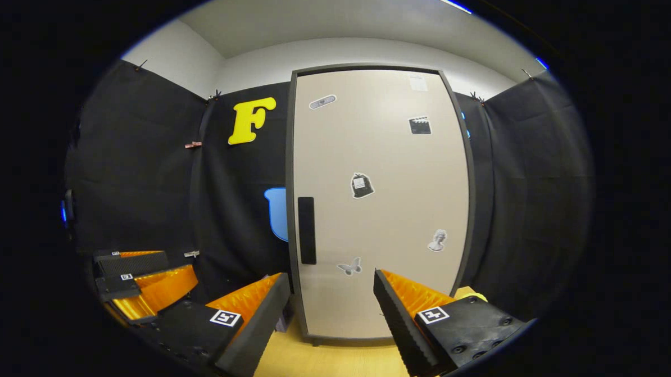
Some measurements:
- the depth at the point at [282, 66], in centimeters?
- Approximately 94.8cm.
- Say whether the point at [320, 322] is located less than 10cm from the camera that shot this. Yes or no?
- No.
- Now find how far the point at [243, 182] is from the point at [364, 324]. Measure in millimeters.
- Approximately 886mm.
